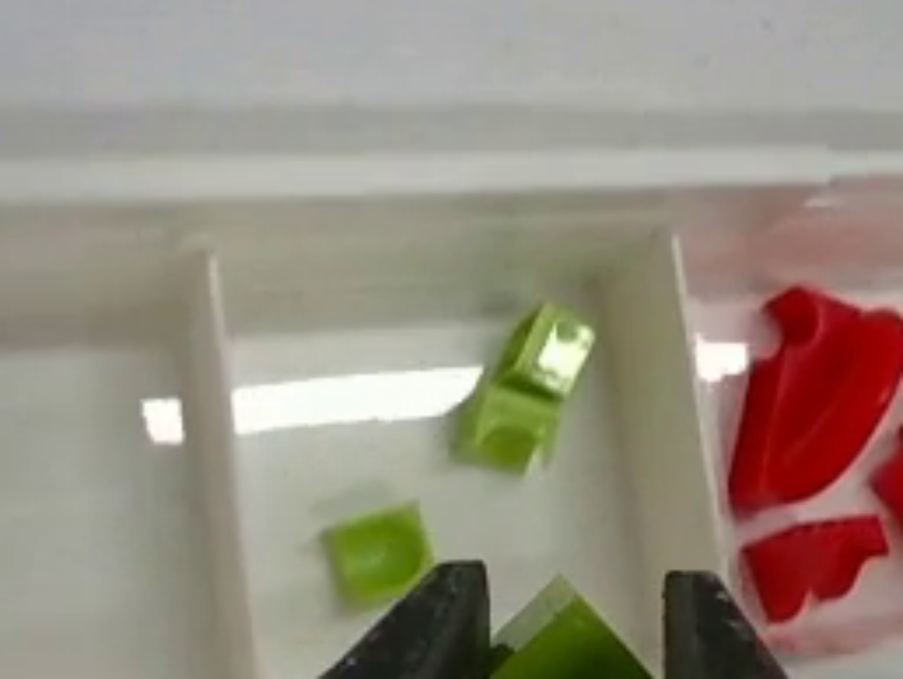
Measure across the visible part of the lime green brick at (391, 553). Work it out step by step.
Physical size: about 1.9 cm
Endpoints: (332, 571), (430, 542)
Apparent size = sqrt((430 - 332)^2 + (571 - 542)^2) = 102 px
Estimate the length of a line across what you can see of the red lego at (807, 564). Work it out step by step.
Physical size: about 3.1 cm
Endpoints: (754, 587), (883, 532)
Apparent size = sqrt((883 - 754)^2 + (587 - 532)^2) = 140 px
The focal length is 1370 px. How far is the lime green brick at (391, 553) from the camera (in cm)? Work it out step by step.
Depth = focal length * physical size / apparent size = 1370 * 1.9 / 102 = 25.5 cm
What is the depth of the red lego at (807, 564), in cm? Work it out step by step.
Depth = focal length * physical size / apparent size = 1370 * 3.1 / 140 = 30.3 cm
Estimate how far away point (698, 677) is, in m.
0.110
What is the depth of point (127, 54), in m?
0.266
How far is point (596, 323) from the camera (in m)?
0.291
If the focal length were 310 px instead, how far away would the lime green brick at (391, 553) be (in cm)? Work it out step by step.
Depth = focal length * physical size / apparent size = 310 * 1.9 / 102 = 5.8 cm
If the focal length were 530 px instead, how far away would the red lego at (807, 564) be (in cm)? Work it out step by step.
Depth = focal length * physical size / apparent size = 530 * 3.1 / 140 = 11.7 cm
